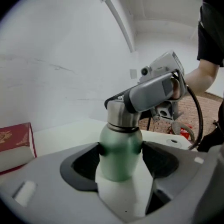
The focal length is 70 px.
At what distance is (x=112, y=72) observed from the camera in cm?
67.7

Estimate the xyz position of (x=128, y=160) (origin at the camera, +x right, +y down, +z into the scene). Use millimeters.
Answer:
(25, 80, 91)

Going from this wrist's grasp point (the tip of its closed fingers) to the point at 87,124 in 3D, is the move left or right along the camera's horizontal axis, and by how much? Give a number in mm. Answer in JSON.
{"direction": "left", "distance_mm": 160}

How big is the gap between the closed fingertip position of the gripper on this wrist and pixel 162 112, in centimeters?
10.7

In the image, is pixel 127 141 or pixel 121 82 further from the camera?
pixel 121 82

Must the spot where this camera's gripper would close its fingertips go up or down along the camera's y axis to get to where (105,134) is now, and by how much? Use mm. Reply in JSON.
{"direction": "up", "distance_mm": 19}

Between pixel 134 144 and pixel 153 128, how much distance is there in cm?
165.1

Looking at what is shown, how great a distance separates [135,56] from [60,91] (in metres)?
1.75

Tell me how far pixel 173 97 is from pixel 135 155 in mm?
124

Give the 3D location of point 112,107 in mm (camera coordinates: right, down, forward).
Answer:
(1, -6, 92)

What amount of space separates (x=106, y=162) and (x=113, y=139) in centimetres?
5.0

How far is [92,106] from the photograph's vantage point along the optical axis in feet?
1.64

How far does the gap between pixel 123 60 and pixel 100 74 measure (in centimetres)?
68.6

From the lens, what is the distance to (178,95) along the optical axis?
0.262 feet

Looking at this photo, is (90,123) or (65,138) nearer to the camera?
(65,138)

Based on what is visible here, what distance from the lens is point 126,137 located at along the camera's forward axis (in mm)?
87

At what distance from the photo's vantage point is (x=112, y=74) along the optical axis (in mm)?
693

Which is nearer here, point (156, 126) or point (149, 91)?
point (149, 91)

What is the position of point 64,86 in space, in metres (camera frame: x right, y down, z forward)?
(-0.246, -0.130, 0.293)

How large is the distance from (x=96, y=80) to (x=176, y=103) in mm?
523

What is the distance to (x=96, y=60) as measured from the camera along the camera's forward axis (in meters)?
0.44

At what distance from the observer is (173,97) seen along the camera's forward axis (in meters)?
0.09

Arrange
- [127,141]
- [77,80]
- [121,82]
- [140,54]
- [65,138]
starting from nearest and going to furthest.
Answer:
[127,141] → [65,138] → [77,80] → [121,82] → [140,54]

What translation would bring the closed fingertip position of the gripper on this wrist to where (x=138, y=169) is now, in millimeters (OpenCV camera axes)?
(40, 83, 8)

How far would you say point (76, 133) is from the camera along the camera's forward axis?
0.850ft

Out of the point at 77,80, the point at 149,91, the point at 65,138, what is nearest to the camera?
the point at 149,91

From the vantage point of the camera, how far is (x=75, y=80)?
341 mm
